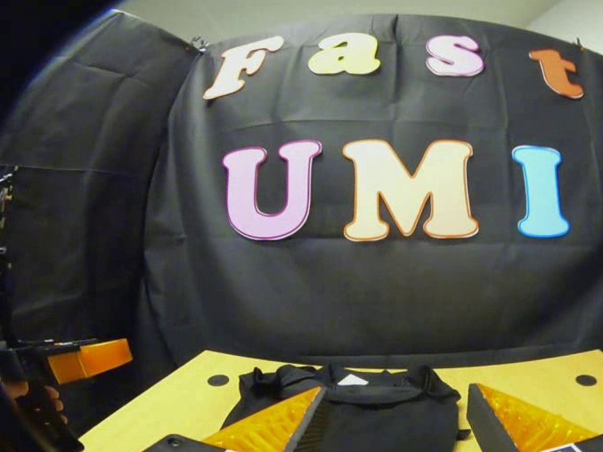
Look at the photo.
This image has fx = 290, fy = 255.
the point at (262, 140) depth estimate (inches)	35.6
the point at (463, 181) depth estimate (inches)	27.3
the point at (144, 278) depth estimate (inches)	40.4
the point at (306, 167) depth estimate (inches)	32.4
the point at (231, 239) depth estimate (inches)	34.9
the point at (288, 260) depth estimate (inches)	31.8
